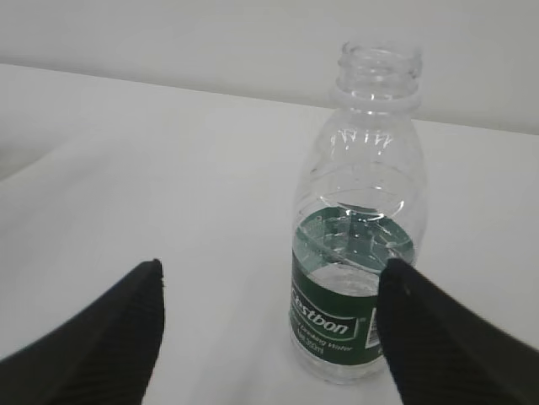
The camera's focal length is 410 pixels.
1. Sideways, where's the bottle seen at column 358, row 212 compared to the fingertips?
1. 0.037m to the left
2. 0.037m to the right
2.
2. tcp to the bottle seen at column 358, row 212 along the approach axis, how far
1. 0.088m
2. 0.024m
3. 0.046m
4. 0.013m
3.
